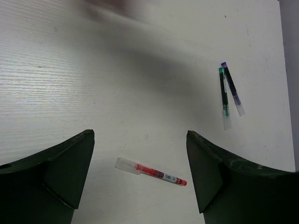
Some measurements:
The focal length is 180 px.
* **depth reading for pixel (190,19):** 37 cm
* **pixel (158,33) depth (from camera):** 32 cm
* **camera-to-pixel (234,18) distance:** 48 cm
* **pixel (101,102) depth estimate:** 25 cm
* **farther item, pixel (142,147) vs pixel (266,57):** pixel (266,57)
